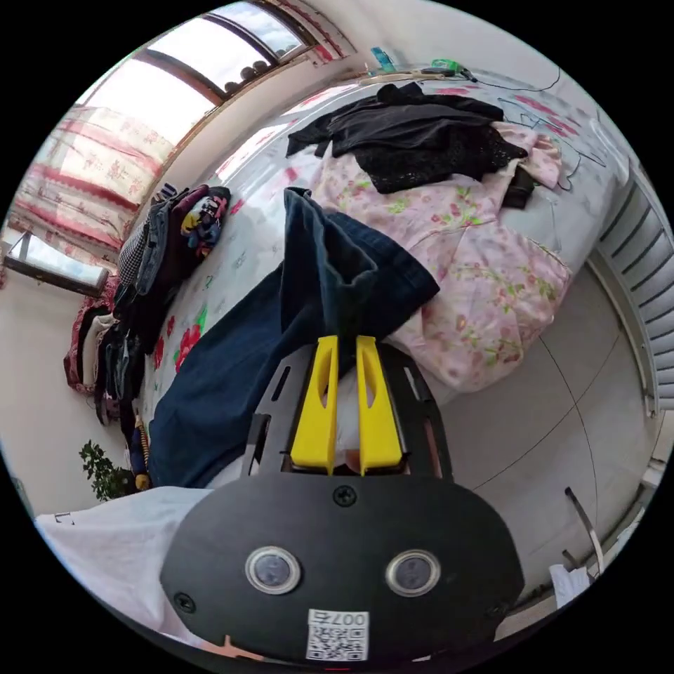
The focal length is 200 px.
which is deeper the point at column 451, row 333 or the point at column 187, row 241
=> the point at column 187, row 241
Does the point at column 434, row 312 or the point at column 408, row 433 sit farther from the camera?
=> the point at column 434, row 312
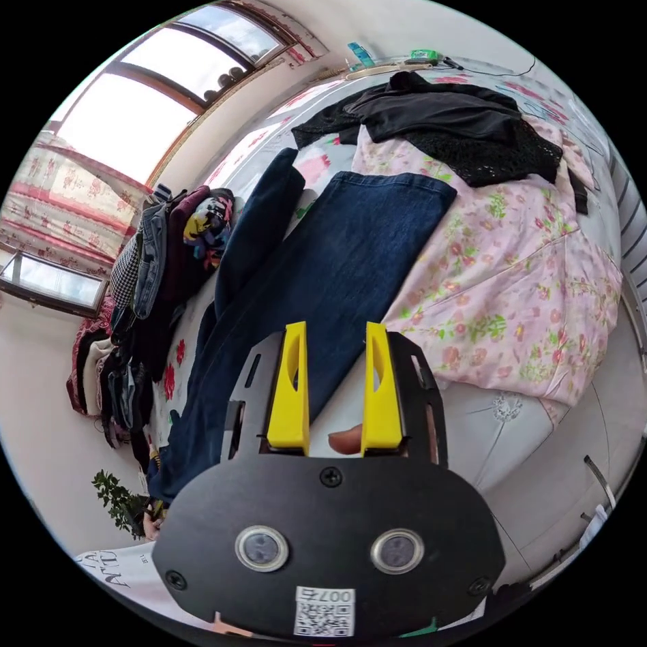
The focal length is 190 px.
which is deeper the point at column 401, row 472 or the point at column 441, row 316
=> the point at column 441, row 316
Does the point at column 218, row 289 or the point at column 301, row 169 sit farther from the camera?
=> the point at column 301, row 169
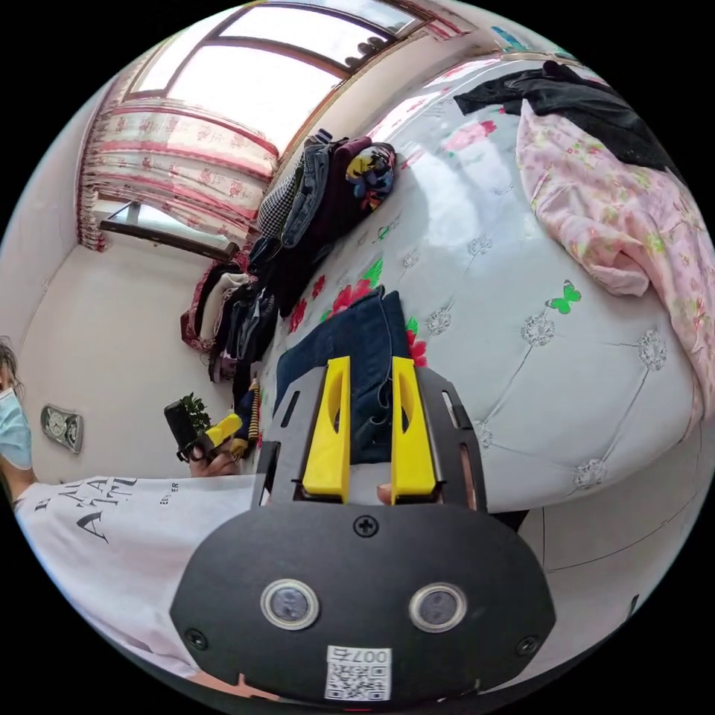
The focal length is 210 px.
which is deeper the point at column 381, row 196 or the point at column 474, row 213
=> the point at column 381, row 196
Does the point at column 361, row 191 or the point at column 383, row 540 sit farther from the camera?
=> the point at column 361, row 191
